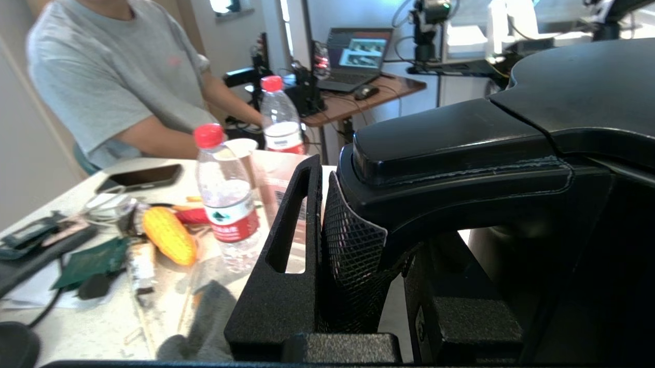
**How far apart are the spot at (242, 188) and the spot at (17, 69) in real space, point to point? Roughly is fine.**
180 cm.

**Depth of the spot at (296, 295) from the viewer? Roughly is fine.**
8 cm.

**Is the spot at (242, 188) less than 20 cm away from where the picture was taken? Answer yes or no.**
No.

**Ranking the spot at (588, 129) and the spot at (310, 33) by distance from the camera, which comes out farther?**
The spot at (310, 33).

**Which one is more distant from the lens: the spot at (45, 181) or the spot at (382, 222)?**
The spot at (45, 181).

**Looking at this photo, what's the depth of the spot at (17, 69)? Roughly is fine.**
153 cm.

